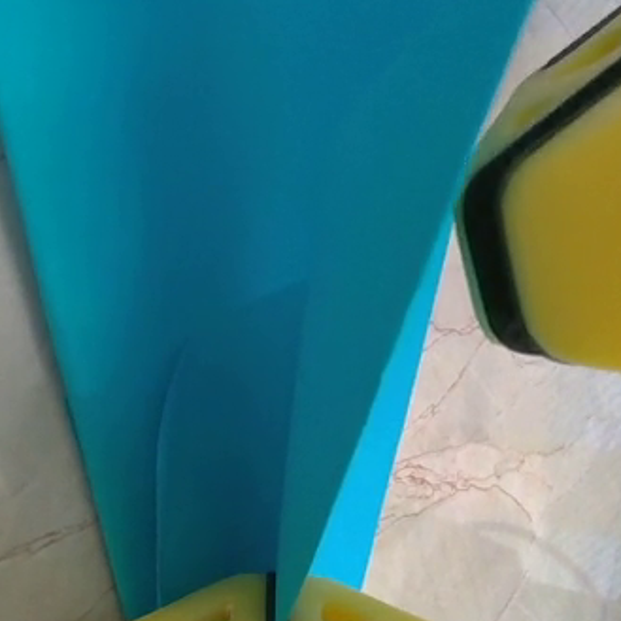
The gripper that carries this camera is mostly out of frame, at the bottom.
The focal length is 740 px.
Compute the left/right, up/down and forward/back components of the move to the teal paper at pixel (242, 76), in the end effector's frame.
0.4 cm left, 6.3 cm up, 1.5 cm forward
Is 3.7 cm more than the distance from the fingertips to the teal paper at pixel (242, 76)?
nope
